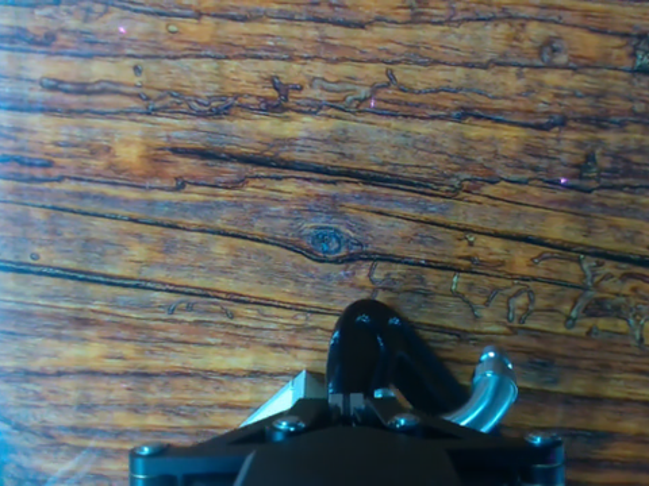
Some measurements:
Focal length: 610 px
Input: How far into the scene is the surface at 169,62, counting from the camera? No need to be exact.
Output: Depth: 38 centimetres.
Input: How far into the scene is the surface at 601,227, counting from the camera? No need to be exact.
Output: Depth: 40 centimetres.
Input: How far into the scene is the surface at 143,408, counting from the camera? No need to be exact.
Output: Depth: 44 centimetres.
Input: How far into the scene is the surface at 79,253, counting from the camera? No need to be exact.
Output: Depth: 41 centimetres.
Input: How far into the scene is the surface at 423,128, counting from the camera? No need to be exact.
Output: Depth: 39 centimetres.
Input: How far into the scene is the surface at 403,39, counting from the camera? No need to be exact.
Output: Depth: 38 centimetres.
